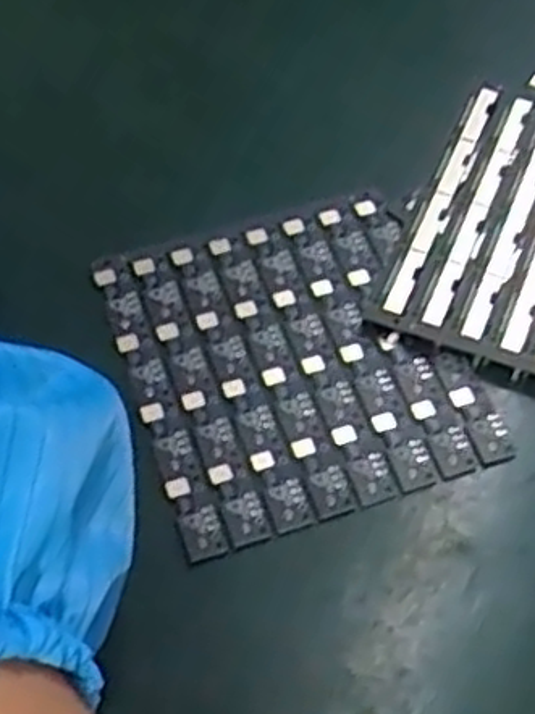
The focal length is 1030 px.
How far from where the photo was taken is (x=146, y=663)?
255 millimetres

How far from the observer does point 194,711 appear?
0.814 feet

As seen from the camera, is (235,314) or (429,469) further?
(235,314)

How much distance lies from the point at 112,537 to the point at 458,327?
0.422 ft

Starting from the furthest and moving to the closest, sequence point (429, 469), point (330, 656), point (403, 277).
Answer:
point (403, 277) → point (429, 469) → point (330, 656)

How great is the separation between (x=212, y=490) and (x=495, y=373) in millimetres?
90

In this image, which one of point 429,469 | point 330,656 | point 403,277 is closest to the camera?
point 330,656

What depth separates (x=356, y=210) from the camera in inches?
13.10

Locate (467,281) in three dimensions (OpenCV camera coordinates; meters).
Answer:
(0.061, -0.023, 0.312)

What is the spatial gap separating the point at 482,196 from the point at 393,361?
0.066m

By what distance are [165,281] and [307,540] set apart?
95 mm

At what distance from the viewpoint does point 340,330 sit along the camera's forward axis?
310mm

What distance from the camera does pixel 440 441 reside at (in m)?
0.287

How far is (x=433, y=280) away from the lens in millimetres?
313

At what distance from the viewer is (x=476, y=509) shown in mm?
277

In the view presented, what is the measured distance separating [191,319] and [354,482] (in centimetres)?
7.2

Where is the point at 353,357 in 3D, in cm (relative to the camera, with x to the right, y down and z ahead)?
(2.5, 0.0, 30.5)

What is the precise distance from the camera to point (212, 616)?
26.3cm

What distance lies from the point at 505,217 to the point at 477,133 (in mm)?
38

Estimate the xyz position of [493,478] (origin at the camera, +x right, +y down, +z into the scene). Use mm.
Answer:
(63, 34, 282)

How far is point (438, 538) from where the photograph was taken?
0.273 metres

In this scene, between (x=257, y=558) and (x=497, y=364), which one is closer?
(x=257, y=558)

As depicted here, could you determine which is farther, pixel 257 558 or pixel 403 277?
pixel 403 277
